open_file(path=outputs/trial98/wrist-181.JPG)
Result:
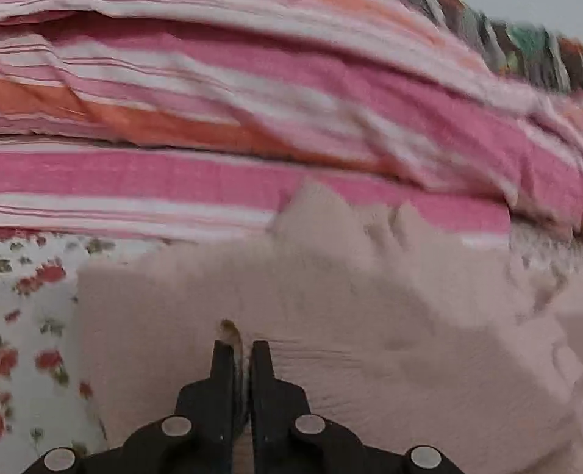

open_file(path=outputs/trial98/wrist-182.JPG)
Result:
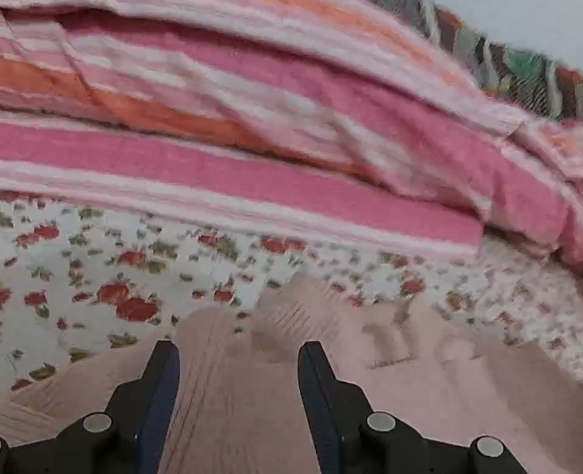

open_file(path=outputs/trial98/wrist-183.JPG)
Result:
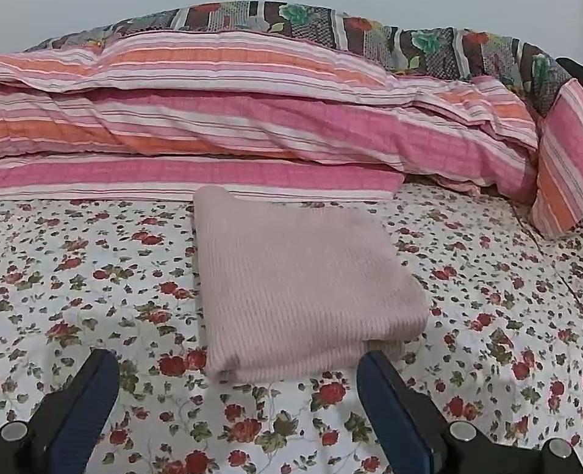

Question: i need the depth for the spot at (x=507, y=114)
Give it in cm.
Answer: 62.4 centimetres.

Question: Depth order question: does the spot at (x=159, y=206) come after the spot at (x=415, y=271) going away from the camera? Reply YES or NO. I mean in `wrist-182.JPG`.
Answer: NO.

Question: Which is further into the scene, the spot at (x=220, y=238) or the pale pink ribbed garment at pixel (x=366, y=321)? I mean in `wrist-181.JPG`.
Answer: The spot at (x=220, y=238).

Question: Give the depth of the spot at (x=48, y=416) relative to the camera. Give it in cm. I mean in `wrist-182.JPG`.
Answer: 12.2 centimetres.

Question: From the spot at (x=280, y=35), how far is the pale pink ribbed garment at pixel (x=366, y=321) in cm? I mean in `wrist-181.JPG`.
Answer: 22.9 centimetres.

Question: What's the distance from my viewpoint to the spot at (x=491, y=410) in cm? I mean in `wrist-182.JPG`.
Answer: 20.3 centimetres.

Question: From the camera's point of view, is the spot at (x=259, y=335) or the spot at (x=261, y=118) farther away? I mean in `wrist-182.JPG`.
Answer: The spot at (x=261, y=118).

